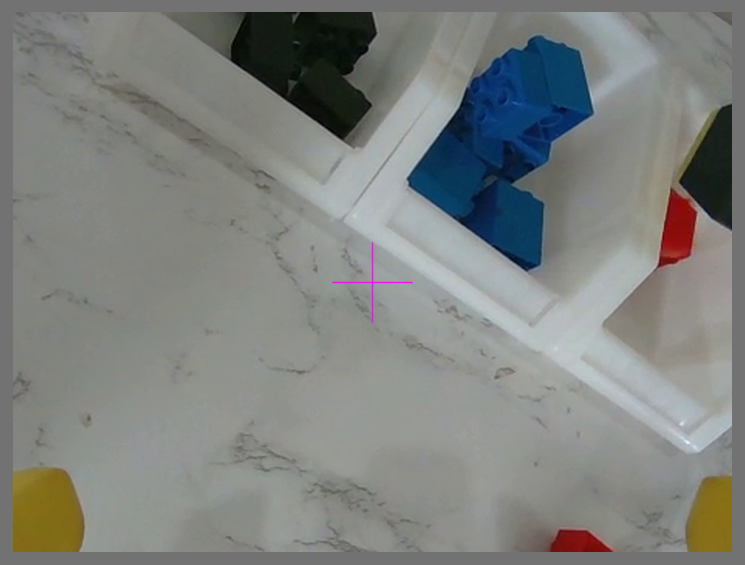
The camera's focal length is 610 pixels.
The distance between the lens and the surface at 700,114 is 35.6 centimetres.
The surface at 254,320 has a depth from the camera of 26.0 centimetres.
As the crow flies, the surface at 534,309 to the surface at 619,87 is 15.8 centimetres.
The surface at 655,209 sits 29.1 centimetres from the camera.
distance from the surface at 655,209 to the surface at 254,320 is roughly 19.6 centimetres
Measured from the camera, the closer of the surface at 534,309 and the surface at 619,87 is the surface at 534,309.
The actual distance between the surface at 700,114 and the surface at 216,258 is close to 29.0 centimetres.
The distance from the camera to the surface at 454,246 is 27.4 centimetres.
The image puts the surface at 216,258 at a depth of 26.0 centimetres.
